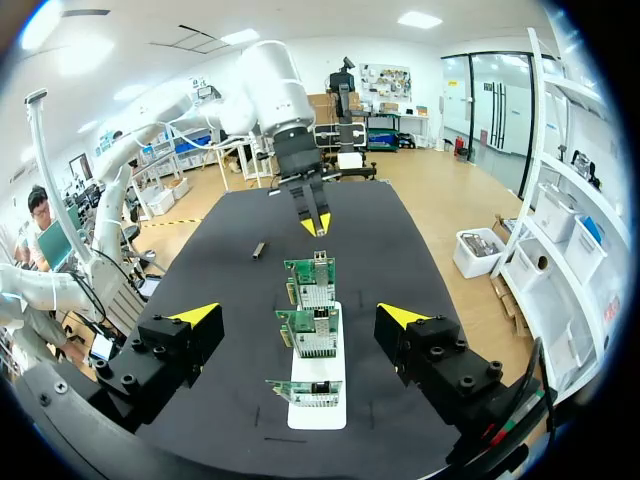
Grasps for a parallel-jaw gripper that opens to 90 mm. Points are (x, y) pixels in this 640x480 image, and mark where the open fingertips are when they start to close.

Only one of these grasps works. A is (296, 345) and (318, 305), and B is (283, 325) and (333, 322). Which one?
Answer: A

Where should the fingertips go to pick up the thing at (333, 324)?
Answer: [[275, 321], [345, 325]]

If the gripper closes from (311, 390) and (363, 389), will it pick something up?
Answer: No

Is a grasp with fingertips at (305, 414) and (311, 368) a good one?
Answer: Yes

